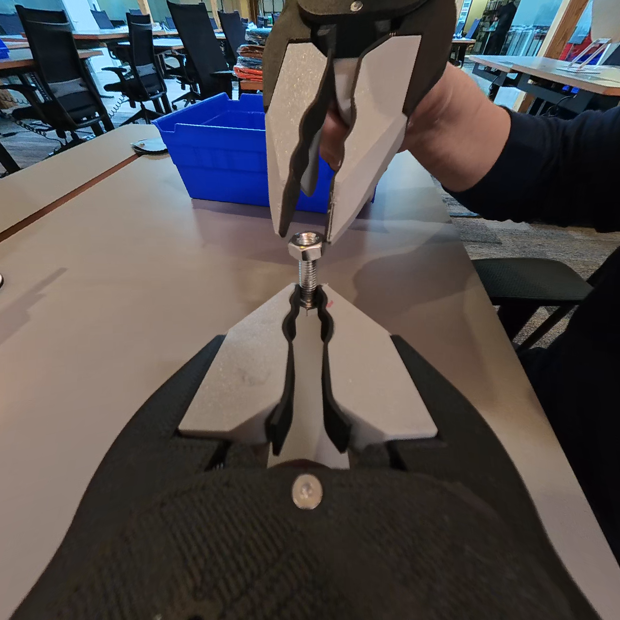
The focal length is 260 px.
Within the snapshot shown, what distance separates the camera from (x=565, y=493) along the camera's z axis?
156 millimetres

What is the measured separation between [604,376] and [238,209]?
0.46 metres

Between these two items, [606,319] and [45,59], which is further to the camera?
[45,59]

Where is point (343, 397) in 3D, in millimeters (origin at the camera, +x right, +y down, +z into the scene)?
(9, 24, 73)

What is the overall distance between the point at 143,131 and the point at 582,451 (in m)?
0.98

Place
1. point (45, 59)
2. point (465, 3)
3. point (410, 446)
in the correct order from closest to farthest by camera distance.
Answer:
point (410, 446) → point (45, 59) → point (465, 3)

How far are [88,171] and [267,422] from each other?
25.29 inches

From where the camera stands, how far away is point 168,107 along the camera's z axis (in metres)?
3.65

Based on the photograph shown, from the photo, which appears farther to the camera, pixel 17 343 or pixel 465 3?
pixel 465 3

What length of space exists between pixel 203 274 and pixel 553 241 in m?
2.27

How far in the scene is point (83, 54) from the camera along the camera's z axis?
7.318 feet

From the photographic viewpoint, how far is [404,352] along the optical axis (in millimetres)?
88

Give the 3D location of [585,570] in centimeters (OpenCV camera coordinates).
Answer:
(14.2, 13.4, 13.4)

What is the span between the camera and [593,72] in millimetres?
1689

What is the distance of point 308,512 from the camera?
1.85 inches

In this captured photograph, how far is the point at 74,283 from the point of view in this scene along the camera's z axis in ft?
0.91

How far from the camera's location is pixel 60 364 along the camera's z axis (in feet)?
0.70

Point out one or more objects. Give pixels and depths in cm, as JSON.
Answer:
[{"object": "nut", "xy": [305, 245], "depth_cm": 12.4}, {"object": "bolt", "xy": [307, 272], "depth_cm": 13.2}]
